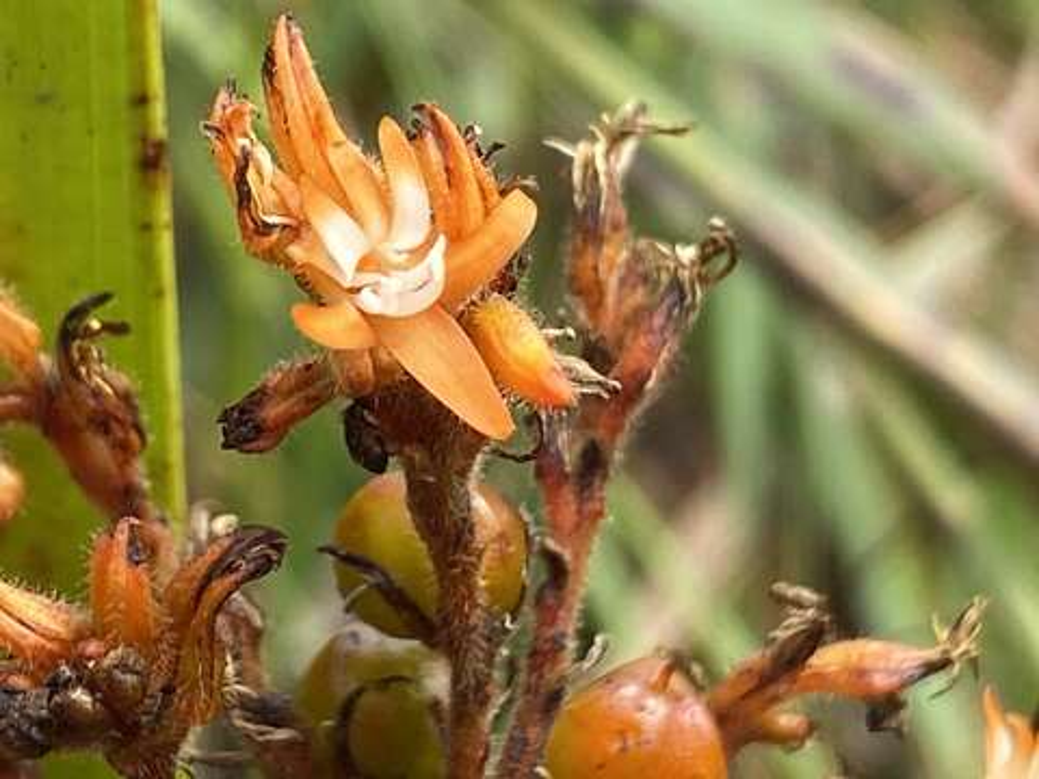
A ruler laid along the curved orange petal located at (338, 143) would read about 11 millimeters.
The fuzzy brown bud located at (124, 587) and the flower bud located at (869, 667) sit about 42 millimeters from each other.
The dried flower bud located at (200, 615) and the curved orange petal located at (338, 143) sit about 23 millimeters from each other.
